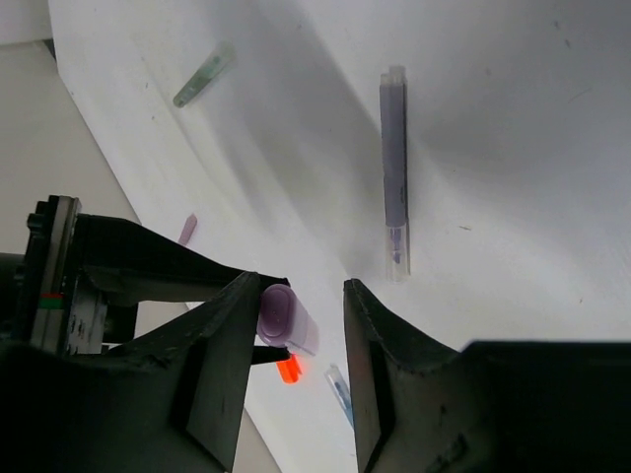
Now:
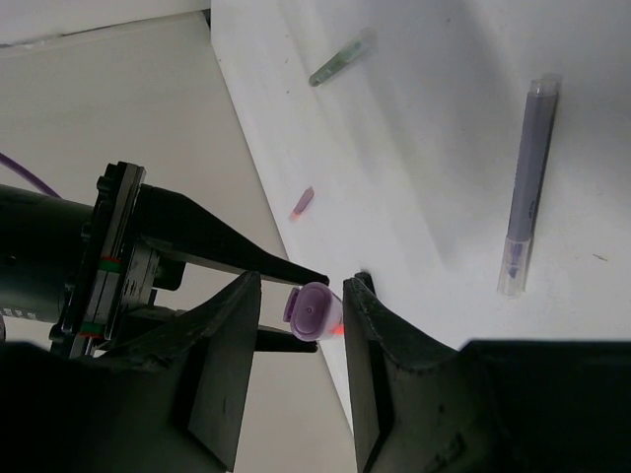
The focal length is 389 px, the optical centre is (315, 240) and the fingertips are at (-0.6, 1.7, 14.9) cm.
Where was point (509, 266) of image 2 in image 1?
[392, 252]
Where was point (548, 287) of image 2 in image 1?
[430, 265]
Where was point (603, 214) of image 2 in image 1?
[461, 188]
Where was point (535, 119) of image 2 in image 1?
[391, 108]
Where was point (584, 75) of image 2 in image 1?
[422, 65]
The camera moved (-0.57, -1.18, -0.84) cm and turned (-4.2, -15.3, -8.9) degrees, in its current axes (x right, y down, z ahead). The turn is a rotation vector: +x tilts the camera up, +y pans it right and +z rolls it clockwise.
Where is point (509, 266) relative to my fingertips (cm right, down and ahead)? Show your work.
Match in image 1: (392, 252)
Lens distortion: small
With the camera's turn undone = (392, 252) rotated by (4.2, 15.3, 8.9) degrees = (508, 245)
Disparity in y = 245 − 266 = -21 px
Pixels from centre = 245 − 240 = 5 px
Depth = (focal length × move down − pixels from centre × move ahead) / disparity = (389 × (-1.18) − 5 × (-0.84)) / (-21) = (-459.02 − (-4.2)) / (-21) = -454.82 / (-21) = 21.7 cm
Right of the camera = (x − centre x) × depth / focal length = (509 − 315) × 21.7 / 389 = 10.8 cm
Down from the camera = (y − centre y) × depth / focal length = (266 − 240) × 21.7 / 389 = 1.5 cm
Offset = (right, down, depth) − fingertips = (10.8, 1.5, 21.7) − (-0.6, 1.7, 14.9) = (11.4, -0.2, 6.8) cm
If I closed now, would that point be between the fingertips? no
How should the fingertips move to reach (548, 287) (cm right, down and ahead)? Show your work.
Match in image 1: (430, 265)
Lens distortion: small
With the camera's turn undone = (430, 265) rotated by (4.2, 15.3, 8.9) degrees = (551, 266)
Disparity in y = 266 − 287 = -21 px
Pixels from centre = 266 − 240 = 26 px
Depth = (focal length × move down − pixels from centre × move ahead) / disparity = (389 × (-1.18) − 26 × (-0.84)) / (-21) = (-459.02 − (-21.84)) / (-21) = -437.18 / (-21) = 20.8 cm
Right of the camera ≈ 12.6 cm
Down from the camera ≈ 2.6 cm
Offset = (right, down, depth) − fingertips = (12.6, 2.6, 20.8) − (-0.6, 1.7, 14.9) = (13.2, 0.9, 5.9) cm
If I closed now, would that point be between the fingertips? no
